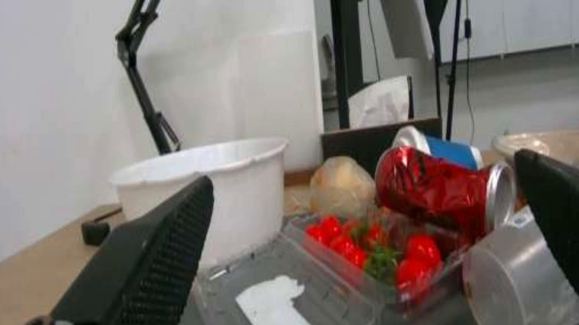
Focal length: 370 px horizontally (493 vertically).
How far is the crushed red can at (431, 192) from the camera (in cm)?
35.9
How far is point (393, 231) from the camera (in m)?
0.399
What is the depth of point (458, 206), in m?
0.332
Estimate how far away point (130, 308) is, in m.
0.080
